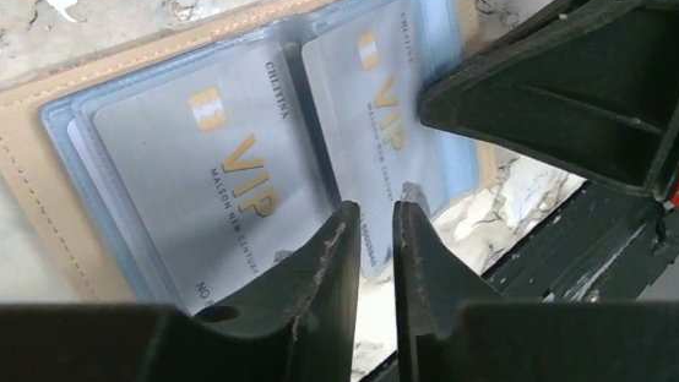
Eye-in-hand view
Prompt: How far is the silver VIP card at pixel (204, 138) displaced sideways from the gripper fingers?
1) right 5.2 cm
2) left 5.2 cm
Response: 2)

Prompt: What lateral offset do the fingertips have to make up to be aligned with the whole card holder at pixel (9, 124)?
1) right 8.6 cm
2) left 8.6 cm
Response: 2)

Prompt: Find the distance between the whole card holder at pixel (9, 124) and the camera.
1) 6.1 cm
2) 25.2 cm
3) 12.4 cm
4) 3.0 cm
Response: 3)

